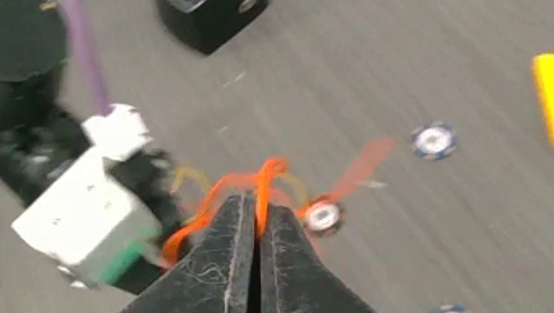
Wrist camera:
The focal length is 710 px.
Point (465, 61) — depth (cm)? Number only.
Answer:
71.2
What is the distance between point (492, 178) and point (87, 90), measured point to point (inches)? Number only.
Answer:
16.9
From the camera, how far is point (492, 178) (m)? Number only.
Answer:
0.640
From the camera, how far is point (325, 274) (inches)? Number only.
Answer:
4.0
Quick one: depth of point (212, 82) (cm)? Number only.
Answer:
74.4
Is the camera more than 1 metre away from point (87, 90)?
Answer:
no
